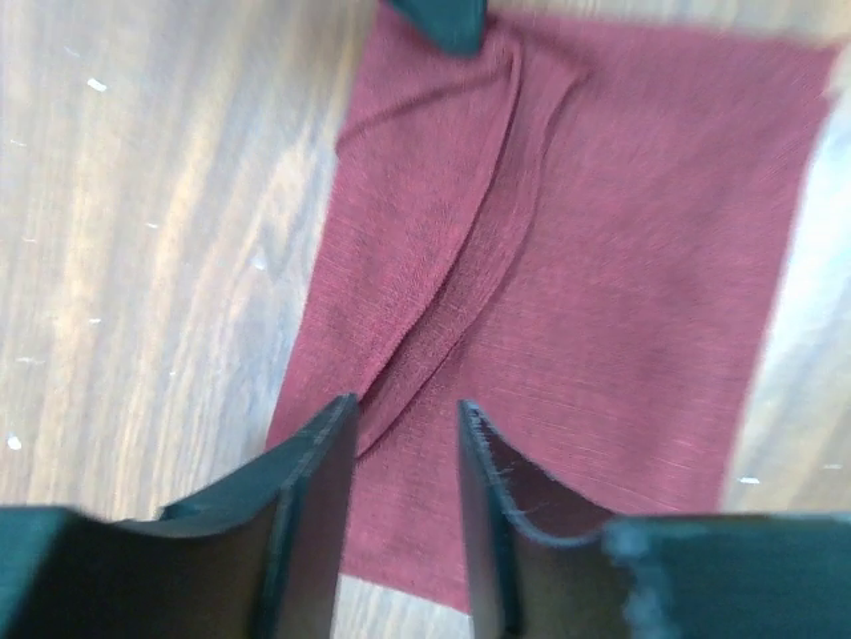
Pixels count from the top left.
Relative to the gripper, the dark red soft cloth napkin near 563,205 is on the right.
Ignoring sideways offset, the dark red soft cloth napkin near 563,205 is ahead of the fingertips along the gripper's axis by 8.8 cm.
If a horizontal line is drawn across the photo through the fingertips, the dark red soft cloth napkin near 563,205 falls above it.
